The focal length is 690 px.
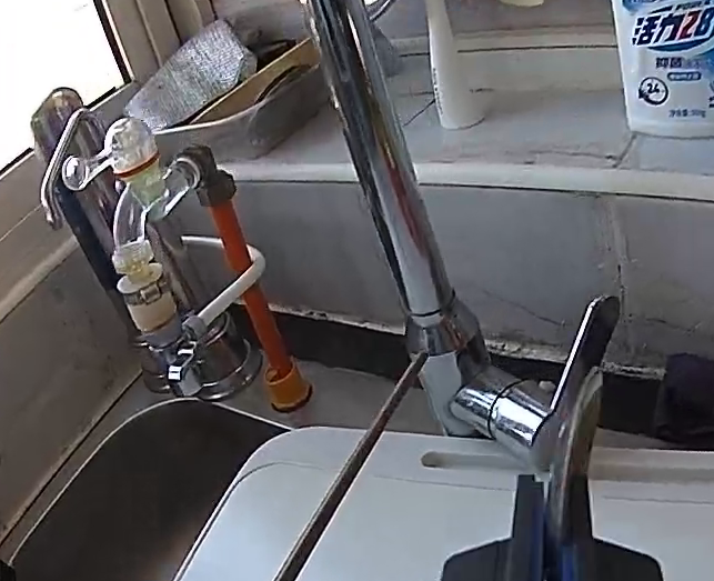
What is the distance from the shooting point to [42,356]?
0.616 m

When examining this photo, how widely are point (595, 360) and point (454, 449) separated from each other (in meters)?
0.107

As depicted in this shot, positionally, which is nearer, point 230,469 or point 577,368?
point 577,368

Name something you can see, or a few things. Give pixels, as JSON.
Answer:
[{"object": "shiny steel spoon", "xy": [579, 408]}]

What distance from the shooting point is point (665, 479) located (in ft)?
1.060

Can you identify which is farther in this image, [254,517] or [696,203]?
[254,517]

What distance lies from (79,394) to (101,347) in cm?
5.3

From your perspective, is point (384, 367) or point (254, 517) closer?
point (254, 517)

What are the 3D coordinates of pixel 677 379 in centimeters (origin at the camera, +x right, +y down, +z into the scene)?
(20.3, 5.7, 39.5)

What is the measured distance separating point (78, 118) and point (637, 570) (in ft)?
1.604

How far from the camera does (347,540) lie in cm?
37.2

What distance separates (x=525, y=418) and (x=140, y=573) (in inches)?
18.91

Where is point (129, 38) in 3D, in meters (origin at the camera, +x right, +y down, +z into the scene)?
(-0.264, -0.269, 0.684)

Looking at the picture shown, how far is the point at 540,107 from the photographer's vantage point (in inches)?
19.51

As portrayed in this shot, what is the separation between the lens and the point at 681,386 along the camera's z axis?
39.0 centimetres

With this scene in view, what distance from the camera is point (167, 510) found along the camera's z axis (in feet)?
2.137

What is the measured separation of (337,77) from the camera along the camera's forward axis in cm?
30.5

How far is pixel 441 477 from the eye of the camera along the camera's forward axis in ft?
1.267
